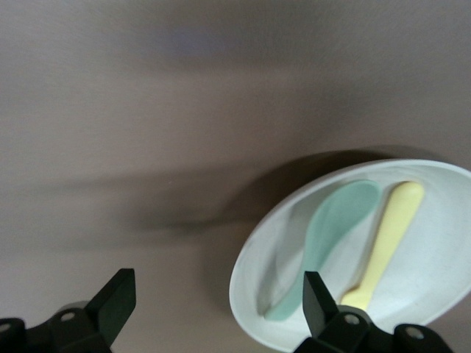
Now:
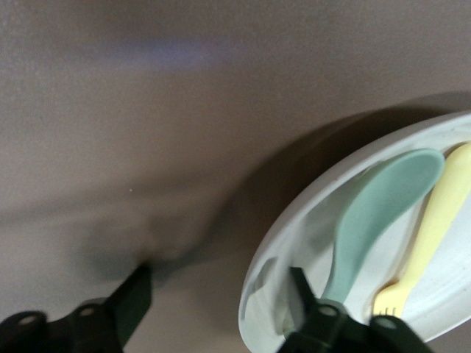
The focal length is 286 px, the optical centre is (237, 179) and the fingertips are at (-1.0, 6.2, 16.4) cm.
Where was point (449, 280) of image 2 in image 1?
[404, 294]
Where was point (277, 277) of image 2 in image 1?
[263, 263]
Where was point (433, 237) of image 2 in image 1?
[384, 252]
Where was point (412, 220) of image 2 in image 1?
[369, 235]
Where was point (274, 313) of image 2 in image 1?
[258, 296]
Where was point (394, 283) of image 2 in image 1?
[357, 288]
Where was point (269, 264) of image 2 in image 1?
[256, 250]
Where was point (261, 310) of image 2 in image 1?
[248, 292]
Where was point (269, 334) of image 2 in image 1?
[253, 313]
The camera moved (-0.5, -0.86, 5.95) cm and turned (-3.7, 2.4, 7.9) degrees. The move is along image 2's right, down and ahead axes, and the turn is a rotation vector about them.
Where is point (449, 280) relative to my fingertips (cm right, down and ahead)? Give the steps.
Same point in image 1: (404, 294)
Lens distortion: small
Without the rotation = (404, 294) rotated by (3.7, -2.4, -7.9) degrees = (397, 249)
Parallax in x = 397 - 449 = -52 px
Pixels from centre = 397 - 237 = 160 px
Depth = (focal length * move right - pixels from centre * move ahead) / parallax = (286 * (-0.5) - 160 * 5.95) / (-52) = (-143 - 952) / (-52) = -1095 / (-52) = 21.1 cm
Right of the camera ~ 15.8 cm
Down from the camera ~ 7.6 cm
From the fingertips = (right, down, depth) - fingertips = (15.8, 7.6, 21.1) - (-1.0, 6.2, 16.4) = (16.8, 1.4, 4.7) cm
Between the fingers? no
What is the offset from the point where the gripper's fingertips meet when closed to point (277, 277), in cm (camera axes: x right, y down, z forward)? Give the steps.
Same point in image 1: (263, 263)
Lens distortion: small
Without the rotation = (263, 263) rotated by (3.7, -2.4, -7.9) degrees = (260, 240)
Parallax in y = 240 - 277 = -37 px
Pixels from centre = 240 - 179 = 61 px
Depth = (focal length * move down - pixels from centre * move ahead) / parallax = (286 * (-0.86) - 61 * 5.95) / (-37) = (-245.96 - 362.95) / (-37) = -608.91 / (-37) = 16.5 cm
Right of the camera = (x - centre x) * depth / focal length = (277 - 237) * 16.5 / 286 = 2.3 cm
Down from the camera = (y - centre y) * depth / focal length = (277 - 179) * 16.5 / 286 = 5.7 cm
From the fingertips = (right, down, depth) - fingertips = (2.3, 5.7, 16.5) - (-1.0, 6.2, 16.4) = (3.3, -0.5, 0.1) cm
Between the fingers? maybe
